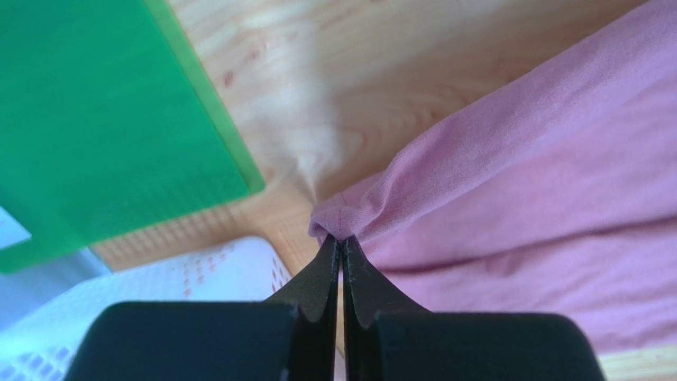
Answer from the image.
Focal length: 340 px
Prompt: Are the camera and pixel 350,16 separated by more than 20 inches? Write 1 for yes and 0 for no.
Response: 0

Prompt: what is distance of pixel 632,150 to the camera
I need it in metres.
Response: Approx. 0.213 metres

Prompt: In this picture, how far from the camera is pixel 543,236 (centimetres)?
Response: Approx. 24.9 centimetres

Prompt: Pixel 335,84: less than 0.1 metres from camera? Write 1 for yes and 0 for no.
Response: 0

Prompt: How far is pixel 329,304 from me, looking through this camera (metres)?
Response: Approx. 0.073 metres

